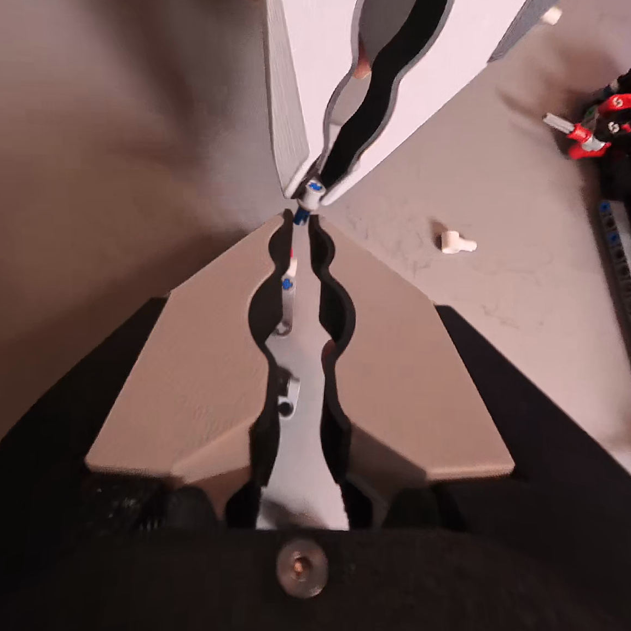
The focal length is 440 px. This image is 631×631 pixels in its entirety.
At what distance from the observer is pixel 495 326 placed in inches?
7.84

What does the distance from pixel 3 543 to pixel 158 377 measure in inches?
1.15

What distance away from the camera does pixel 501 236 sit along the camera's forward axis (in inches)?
8.19

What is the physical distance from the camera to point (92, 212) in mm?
169

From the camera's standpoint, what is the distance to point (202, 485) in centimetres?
6.9

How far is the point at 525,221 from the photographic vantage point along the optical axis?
0.697 feet

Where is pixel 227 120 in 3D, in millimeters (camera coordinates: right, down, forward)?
(-39, -89, 187)

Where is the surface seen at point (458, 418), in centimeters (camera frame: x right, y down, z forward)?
(2.3, 1.6, 7.4)

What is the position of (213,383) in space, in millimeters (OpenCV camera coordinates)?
(-18, 11, 78)

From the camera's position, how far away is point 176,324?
0.090m

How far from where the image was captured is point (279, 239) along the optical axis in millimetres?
117

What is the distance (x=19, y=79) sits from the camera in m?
0.170

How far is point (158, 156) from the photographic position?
17.8 cm
